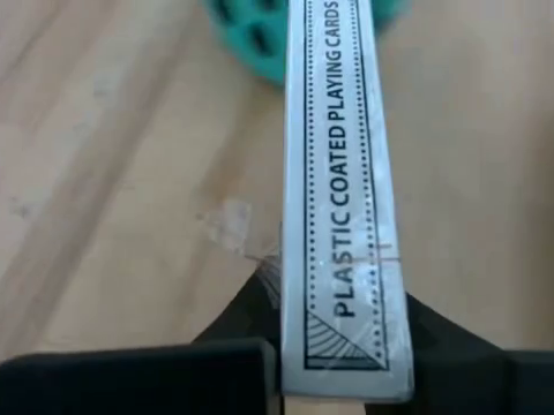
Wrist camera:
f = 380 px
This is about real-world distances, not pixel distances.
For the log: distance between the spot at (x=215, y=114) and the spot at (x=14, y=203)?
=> ~3.6 in.
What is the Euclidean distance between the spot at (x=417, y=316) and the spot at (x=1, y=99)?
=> ~7.5 in.
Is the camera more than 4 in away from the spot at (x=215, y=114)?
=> Yes.
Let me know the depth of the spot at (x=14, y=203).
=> ~6.0 in.
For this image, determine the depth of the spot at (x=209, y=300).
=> ~5.8 in.
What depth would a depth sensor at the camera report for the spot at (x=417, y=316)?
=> ~2.7 in.
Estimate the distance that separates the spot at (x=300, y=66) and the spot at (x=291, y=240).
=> ~1.6 in.
